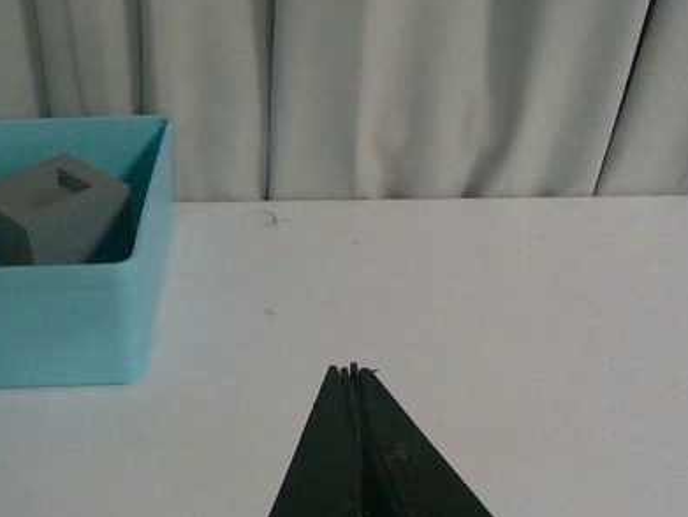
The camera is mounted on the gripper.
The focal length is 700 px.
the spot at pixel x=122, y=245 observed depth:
54.4 cm
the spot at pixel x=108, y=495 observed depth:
39.4 cm
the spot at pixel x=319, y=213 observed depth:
67.7 cm
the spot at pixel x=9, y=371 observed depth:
44.4 cm
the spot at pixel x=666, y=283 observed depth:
60.3 cm
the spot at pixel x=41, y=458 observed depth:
41.2 cm
